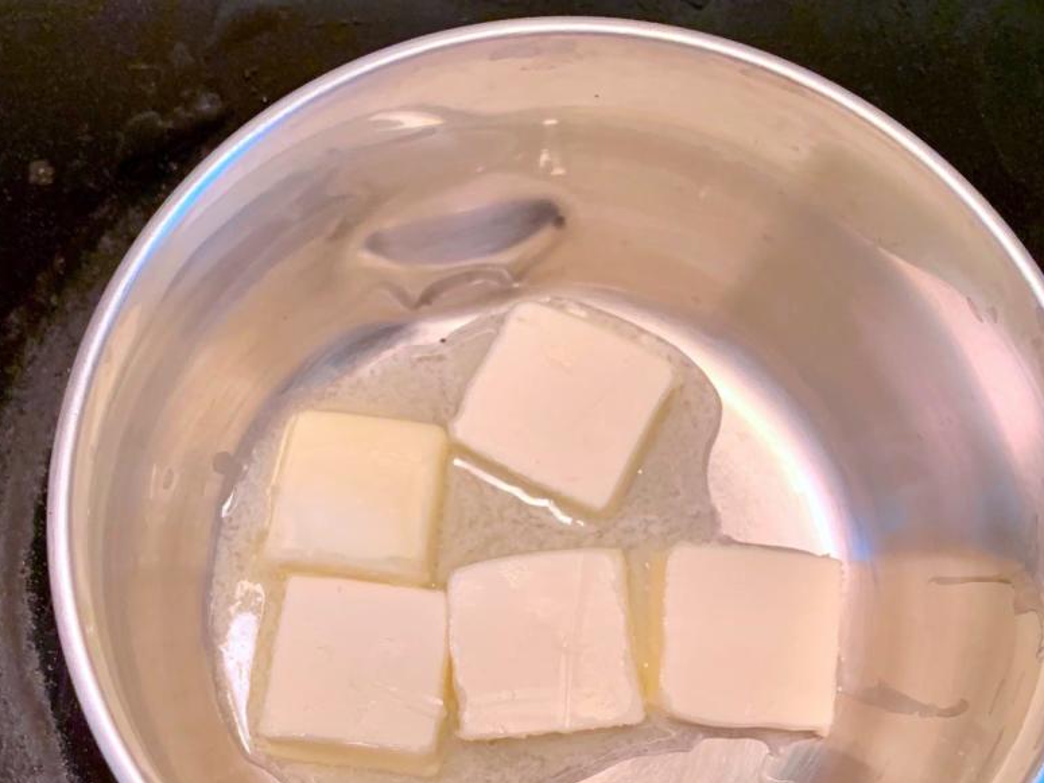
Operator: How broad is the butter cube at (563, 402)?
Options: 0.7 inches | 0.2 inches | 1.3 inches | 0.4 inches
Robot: 1.3 inches
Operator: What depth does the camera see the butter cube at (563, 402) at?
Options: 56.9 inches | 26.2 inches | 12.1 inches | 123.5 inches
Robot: 12.1 inches
